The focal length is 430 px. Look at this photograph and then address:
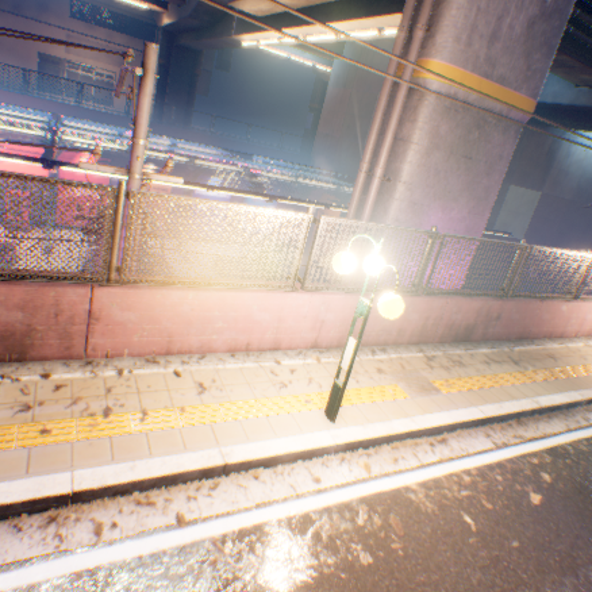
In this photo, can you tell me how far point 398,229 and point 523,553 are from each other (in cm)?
438

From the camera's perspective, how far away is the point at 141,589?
11.8 feet

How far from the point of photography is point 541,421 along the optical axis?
723 cm

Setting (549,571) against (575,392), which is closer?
(549,571)

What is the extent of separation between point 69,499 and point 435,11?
9.10 m

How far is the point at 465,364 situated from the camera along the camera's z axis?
26.5 feet

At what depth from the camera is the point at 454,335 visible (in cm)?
868

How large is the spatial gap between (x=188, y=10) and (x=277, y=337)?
22.9 m

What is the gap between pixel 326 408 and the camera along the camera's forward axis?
5.74m

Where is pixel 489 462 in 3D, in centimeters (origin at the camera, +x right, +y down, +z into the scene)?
(265, 224, 596)

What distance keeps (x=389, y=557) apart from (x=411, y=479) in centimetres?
117

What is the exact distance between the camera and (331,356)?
716cm

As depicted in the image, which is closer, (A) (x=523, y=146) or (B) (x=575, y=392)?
(B) (x=575, y=392)

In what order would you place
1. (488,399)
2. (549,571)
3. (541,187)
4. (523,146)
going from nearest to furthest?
1. (549,571)
2. (488,399)
3. (523,146)
4. (541,187)

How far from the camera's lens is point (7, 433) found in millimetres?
4371

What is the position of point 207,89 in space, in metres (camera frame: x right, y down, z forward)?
(-9.30, -21.95, 44.63)

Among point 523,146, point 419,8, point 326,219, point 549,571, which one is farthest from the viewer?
point 523,146

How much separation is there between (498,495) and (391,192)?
18.7 ft

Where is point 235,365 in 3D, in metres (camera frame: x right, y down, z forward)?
(-0.84, 0.96, 6.30)

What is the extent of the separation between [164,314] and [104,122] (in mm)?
23154

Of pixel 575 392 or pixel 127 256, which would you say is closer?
pixel 127 256

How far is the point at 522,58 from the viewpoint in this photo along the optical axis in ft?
27.2

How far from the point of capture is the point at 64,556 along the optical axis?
3714mm
